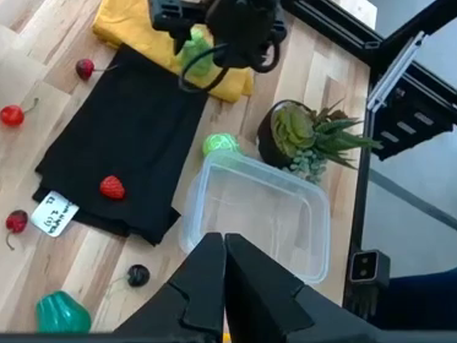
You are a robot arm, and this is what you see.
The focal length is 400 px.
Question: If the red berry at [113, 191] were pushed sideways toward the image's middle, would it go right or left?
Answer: right

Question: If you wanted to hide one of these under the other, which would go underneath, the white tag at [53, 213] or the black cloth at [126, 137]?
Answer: the white tag

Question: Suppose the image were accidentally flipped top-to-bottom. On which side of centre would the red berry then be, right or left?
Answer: left

